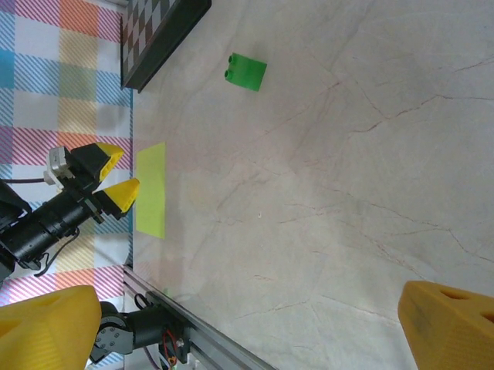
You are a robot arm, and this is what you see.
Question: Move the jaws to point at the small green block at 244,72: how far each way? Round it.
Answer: Move 0 centimetres left and 4 centimetres up.

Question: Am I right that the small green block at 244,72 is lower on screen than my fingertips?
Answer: No.

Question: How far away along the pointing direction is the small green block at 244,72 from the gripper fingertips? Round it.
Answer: I'd say 29 centimetres.

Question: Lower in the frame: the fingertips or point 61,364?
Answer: Point 61,364 is lower in the frame.

